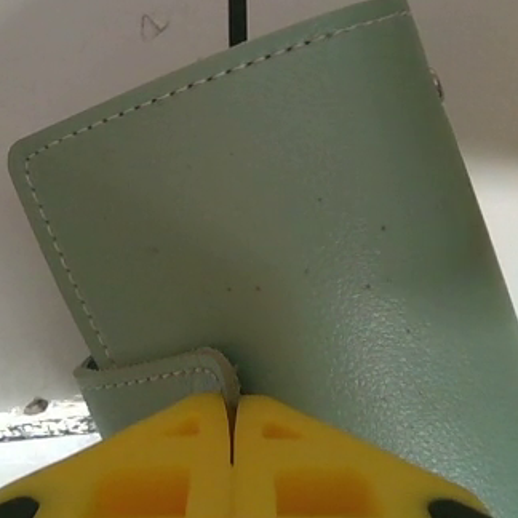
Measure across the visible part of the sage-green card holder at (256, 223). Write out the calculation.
True size: about 7.0 cm
Opposite edges: (95, 417), (502, 281)
Apparent size = sqrt((502 - 95)^2 + (417 - 281)^2) = 429 px
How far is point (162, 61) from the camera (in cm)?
13.0
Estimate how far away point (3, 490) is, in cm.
6.6
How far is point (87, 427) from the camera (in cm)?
13.4
